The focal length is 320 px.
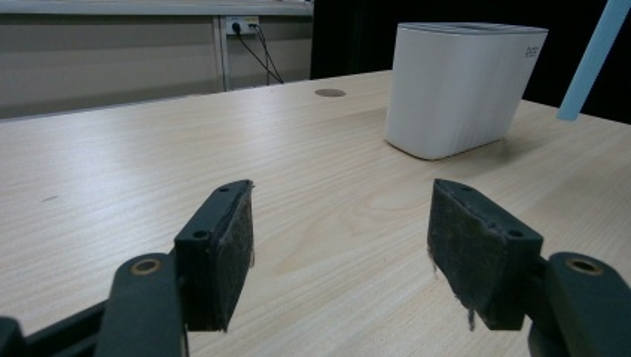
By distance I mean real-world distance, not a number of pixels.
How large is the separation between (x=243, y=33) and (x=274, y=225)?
5.221 ft

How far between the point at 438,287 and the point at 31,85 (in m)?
1.623

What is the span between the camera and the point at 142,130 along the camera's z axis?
1.096ft

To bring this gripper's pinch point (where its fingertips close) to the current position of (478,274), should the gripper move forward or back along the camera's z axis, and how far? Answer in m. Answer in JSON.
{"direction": "back", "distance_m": 0.035}

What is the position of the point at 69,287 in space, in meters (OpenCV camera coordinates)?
(-0.121, 0.054, 0.157)

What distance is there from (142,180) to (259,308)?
0.155 m

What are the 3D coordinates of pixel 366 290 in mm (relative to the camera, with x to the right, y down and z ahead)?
(26, 58, 167)

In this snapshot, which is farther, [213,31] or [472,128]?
[213,31]

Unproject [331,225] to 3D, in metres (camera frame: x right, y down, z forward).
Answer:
(0.010, 0.031, 0.212)

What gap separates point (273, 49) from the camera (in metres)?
1.701

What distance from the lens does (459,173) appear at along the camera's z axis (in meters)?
0.287

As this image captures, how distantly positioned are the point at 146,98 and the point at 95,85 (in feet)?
0.652

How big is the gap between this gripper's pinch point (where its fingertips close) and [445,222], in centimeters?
3.5

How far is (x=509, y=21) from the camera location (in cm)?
90.5

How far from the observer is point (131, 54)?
1.369 meters

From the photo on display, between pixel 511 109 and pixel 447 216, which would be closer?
pixel 447 216

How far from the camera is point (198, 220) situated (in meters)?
0.074

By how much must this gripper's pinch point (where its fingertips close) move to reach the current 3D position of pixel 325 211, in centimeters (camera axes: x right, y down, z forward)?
(-0.3, 1.6, 11.2)

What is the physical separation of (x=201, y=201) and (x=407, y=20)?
1255 millimetres

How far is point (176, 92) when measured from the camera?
154.1cm

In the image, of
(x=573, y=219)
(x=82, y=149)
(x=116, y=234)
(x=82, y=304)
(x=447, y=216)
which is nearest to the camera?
(x=447, y=216)

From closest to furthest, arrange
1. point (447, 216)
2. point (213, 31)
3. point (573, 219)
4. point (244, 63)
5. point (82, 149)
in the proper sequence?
point (447, 216)
point (573, 219)
point (82, 149)
point (213, 31)
point (244, 63)

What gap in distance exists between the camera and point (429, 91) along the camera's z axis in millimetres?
275

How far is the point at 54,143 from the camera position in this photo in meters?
0.296

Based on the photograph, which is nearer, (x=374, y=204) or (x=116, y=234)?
(x=116, y=234)

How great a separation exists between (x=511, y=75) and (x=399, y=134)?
0.114 meters

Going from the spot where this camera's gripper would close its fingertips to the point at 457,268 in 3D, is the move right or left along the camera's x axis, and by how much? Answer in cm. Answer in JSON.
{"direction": "right", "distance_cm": 2.9}
